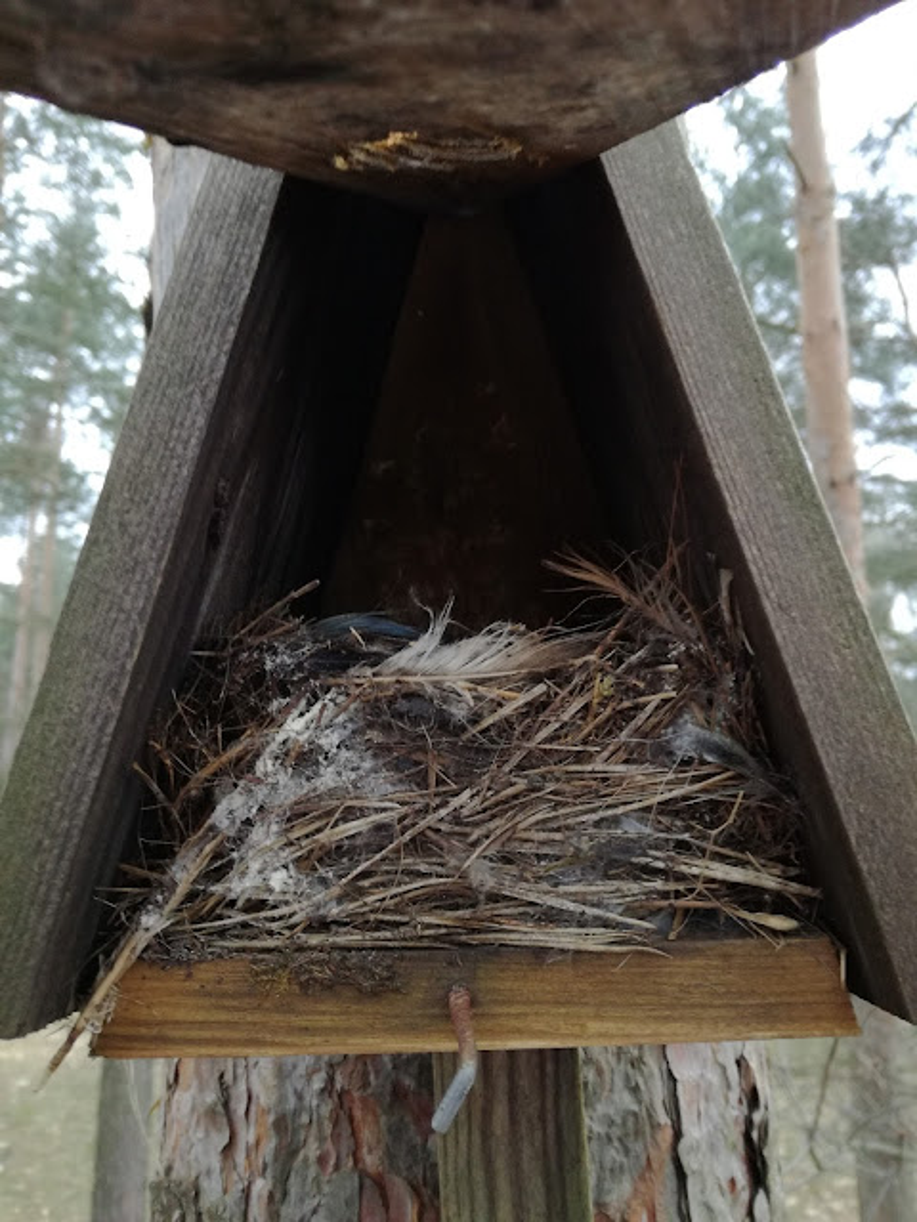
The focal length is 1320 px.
**What's the end-to-end length of the weathered wooden plank @ (x=497, y=1001), in cm?**
From one end to the other, the weathered wooden plank @ (x=497, y=1001) is roughly 14.5 centimeters.

**Depth estimate for the weathered wooden plank @ (x=497, y=1001), please. I need it in cm.**
The weathered wooden plank @ (x=497, y=1001) lies at roughly 25.9 centimeters from the camera.

